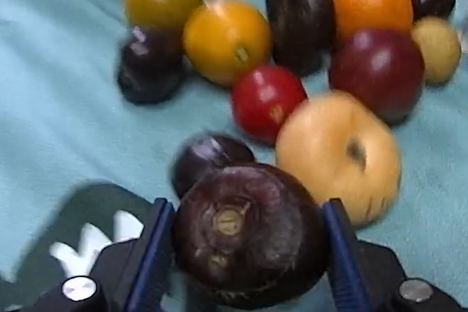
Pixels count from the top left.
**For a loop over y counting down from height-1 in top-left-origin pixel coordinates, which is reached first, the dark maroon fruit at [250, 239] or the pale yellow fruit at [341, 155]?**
the dark maroon fruit

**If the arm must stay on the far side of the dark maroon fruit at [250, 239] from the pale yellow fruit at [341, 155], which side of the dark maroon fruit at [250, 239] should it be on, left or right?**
left

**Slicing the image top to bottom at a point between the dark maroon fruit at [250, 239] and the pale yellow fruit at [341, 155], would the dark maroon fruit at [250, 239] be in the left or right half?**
left

